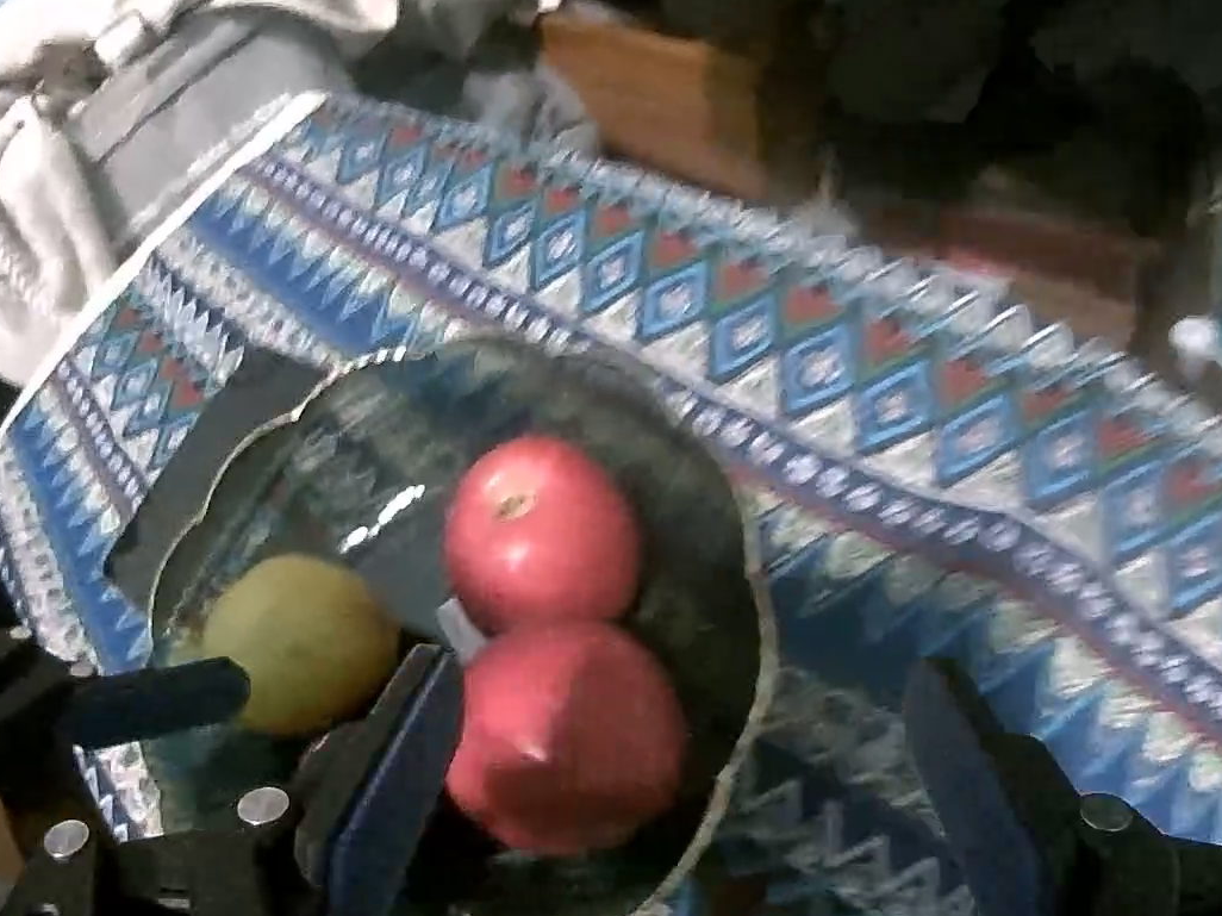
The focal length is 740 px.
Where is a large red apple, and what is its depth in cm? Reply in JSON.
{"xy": [542, 534], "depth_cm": 22.6}
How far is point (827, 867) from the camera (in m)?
0.191
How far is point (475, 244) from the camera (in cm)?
36.5
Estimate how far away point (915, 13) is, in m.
0.371
